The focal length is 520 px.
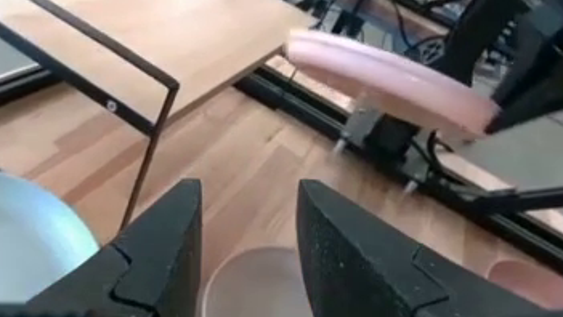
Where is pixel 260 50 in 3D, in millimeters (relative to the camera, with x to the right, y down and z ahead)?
(-22, -109, 519)

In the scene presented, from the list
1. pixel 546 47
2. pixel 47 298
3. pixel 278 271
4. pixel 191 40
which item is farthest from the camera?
pixel 278 271

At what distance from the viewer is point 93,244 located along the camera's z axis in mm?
390

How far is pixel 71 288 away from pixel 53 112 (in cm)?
52.6

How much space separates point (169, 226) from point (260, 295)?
400mm

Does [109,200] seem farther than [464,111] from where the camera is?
Yes

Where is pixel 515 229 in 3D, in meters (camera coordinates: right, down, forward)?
(0.305, 0.092, 0.743)

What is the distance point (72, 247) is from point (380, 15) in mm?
1492

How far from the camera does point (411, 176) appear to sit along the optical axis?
73.4cm

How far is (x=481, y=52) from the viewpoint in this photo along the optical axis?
0.63 meters

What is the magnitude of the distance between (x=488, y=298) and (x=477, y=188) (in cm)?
74.8

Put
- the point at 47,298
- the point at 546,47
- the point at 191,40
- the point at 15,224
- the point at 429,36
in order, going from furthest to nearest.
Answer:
1. the point at 429,36
2. the point at 191,40
3. the point at 15,224
4. the point at 546,47
5. the point at 47,298

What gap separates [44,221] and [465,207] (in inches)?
21.89

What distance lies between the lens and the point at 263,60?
20.26 inches

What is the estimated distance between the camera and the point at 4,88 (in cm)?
50.0

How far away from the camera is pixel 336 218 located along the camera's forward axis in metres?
0.09

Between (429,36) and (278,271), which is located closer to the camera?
(278,271)

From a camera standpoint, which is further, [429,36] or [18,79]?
[429,36]

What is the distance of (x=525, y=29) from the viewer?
36.5 cm

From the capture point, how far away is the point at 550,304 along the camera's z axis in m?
0.65

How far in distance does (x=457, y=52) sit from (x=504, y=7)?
69 millimetres

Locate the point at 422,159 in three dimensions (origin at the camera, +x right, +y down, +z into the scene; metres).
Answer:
(0.190, -0.001, 0.748)

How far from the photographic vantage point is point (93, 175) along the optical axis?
19.18 inches
